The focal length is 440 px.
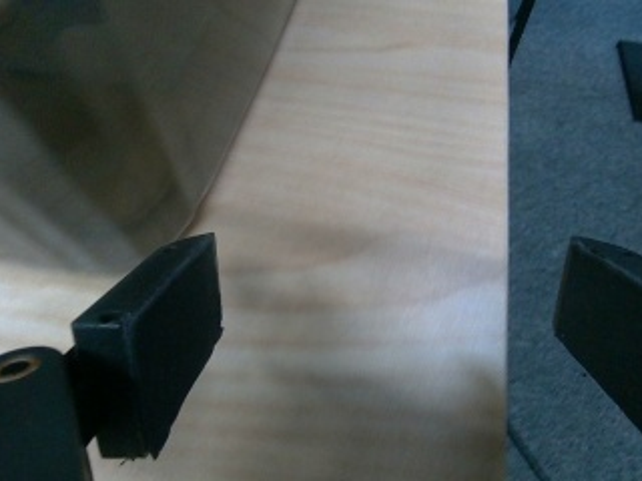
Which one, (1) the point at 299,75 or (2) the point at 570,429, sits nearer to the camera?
(1) the point at 299,75

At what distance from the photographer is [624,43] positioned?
1097 millimetres

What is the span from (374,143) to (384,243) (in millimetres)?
42

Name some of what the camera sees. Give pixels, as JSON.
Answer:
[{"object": "box wall", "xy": [71, 129]}]

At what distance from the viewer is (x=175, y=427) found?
0.110m

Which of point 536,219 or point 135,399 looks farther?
point 536,219

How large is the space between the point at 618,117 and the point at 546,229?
0.403 meters

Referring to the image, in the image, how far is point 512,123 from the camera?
982 millimetres

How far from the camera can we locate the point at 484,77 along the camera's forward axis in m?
0.173

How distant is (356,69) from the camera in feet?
0.579

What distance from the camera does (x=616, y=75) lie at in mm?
1062

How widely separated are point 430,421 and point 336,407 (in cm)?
2.4

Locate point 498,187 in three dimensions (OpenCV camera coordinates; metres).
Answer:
(0.060, -0.018, 0.145)

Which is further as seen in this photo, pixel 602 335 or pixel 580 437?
pixel 580 437

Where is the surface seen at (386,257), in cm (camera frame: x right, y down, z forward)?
(2.0, 0.5, 13.3)

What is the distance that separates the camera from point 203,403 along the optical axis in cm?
11.3

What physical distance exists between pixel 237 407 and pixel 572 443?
730mm

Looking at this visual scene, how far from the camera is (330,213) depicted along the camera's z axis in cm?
14.1
